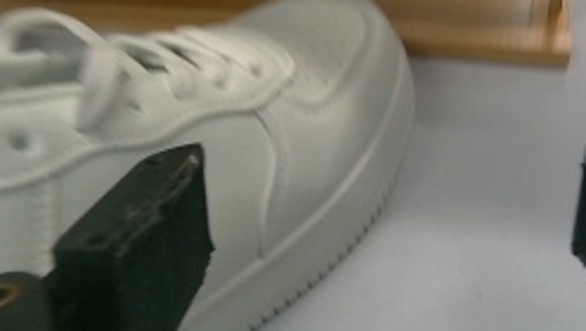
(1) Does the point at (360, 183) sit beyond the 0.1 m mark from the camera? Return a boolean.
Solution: True
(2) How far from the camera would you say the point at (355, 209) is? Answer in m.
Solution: ~0.203 m
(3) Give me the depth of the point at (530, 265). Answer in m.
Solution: ~0.188 m
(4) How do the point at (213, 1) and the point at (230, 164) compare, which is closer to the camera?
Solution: The point at (230, 164)
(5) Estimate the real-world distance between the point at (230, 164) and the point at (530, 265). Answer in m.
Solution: ~0.118 m
